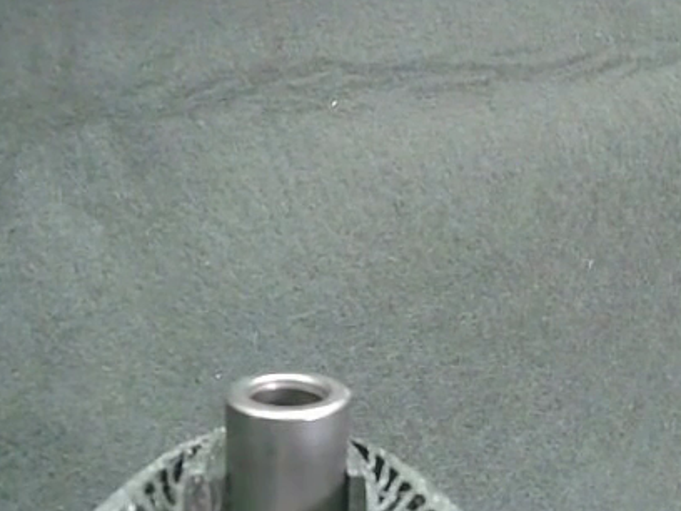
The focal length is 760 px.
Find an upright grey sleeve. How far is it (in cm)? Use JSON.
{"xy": [286, 440], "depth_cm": 11.3}
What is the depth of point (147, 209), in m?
0.197
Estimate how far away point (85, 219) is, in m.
0.190
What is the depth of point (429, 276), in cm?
21.5
